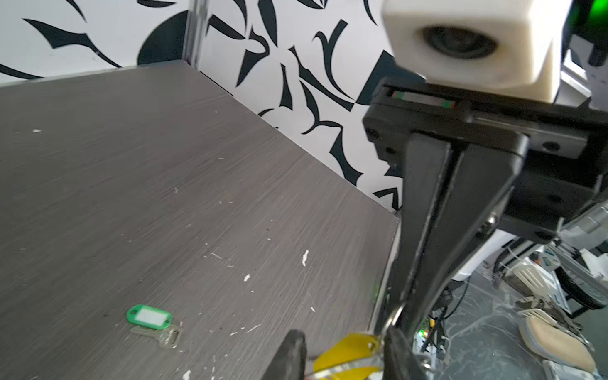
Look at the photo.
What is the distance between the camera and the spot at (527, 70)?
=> The spot at (527, 70) sits about 5.7 centimeters away.
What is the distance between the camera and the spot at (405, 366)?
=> The spot at (405, 366) sits about 7.1 centimeters away.
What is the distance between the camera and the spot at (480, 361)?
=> The spot at (480, 361) sits about 49.1 centimeters away.
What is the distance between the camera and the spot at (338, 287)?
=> The spot at (338, 287) sits about 49.9 centimeters away.
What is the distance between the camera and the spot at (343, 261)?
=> The spot at (343, 261) sits about 54.4 centimeters away.
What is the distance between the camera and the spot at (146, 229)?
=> The spot at (146, 229) sits about 44.6 centimeters away.
